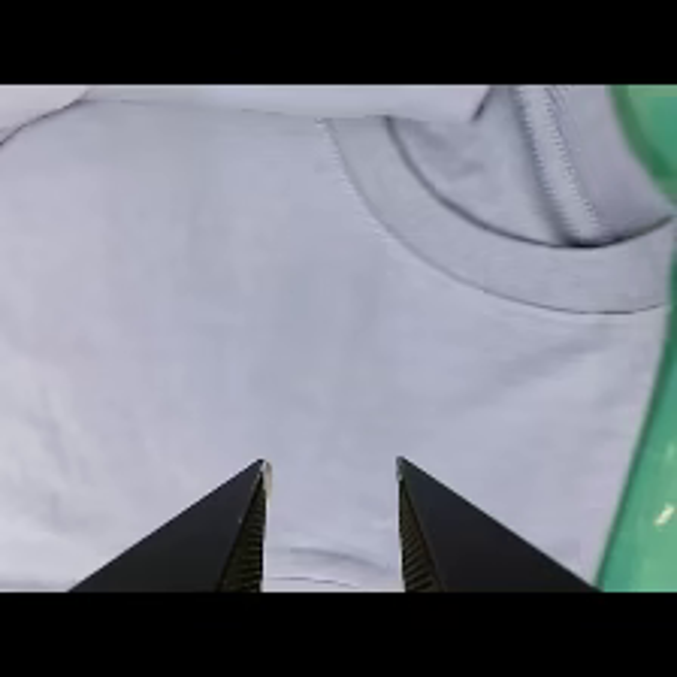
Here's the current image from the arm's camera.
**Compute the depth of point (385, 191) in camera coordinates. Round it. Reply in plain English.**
0.28 meters or so.

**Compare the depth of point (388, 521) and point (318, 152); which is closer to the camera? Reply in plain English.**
It's point (318, 152).

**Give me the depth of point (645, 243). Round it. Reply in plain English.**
Its depth is about 0.25 meters.

